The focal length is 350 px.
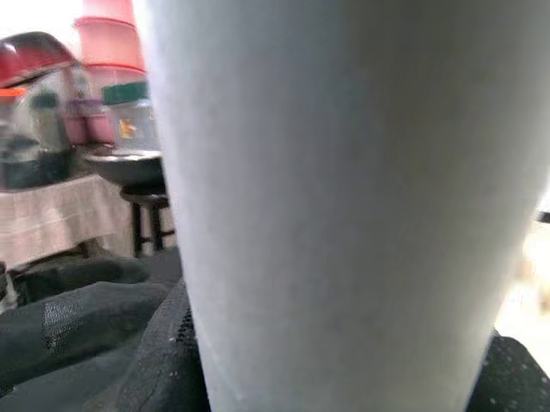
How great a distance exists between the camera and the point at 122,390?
63mm

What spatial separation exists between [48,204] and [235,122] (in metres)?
0.938

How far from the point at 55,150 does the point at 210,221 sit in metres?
0.925

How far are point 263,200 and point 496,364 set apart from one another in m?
0.059

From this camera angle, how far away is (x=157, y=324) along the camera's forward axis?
0.069 meters

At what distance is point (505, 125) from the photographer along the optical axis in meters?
0.043

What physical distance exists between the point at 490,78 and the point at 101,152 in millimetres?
894

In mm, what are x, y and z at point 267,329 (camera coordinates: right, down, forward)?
(-1, 20, 55)

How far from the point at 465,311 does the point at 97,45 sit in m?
1.009

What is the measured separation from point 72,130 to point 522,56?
0.987 m

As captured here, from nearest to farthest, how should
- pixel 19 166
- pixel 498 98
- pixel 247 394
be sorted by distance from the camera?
pixel 498 98 < pixel 247 394 < pixel 19 166

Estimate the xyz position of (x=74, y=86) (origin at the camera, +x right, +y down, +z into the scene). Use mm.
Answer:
(-494, -288, 849)

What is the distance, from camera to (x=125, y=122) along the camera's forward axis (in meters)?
0.772

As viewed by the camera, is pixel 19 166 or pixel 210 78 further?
pixel 19 166

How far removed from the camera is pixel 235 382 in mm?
63

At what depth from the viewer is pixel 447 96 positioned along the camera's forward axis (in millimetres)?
41

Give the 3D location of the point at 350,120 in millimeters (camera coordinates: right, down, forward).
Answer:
(9, -10, 42)

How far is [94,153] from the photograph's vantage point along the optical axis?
0.814 meters

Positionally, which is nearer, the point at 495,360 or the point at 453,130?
the point at 453,130

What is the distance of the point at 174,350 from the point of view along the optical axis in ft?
0.218

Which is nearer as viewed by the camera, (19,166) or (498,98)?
(498,98)

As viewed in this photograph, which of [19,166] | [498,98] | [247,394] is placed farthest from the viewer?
[19,166]

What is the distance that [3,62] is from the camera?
0.759m
